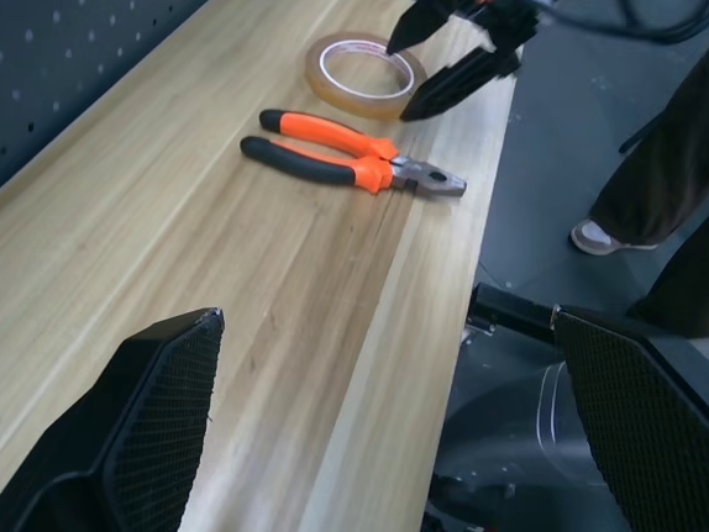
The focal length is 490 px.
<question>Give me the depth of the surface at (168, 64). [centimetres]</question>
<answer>38.3 cm.</answer>
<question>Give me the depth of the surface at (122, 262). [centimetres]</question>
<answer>27.7 cm.</answer>
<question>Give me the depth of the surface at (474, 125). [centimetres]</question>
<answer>41.1 cm.</answer>
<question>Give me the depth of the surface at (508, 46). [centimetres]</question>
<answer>32.3 cm.</answer>
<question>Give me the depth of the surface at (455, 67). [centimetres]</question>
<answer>33.2 cm.</answer>
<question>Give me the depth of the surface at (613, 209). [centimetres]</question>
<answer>120.8 cm.</answer>
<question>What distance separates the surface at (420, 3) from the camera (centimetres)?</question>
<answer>37.5 cm.</answer>
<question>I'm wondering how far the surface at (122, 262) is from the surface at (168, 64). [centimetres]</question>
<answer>18.9 cm.</answer>
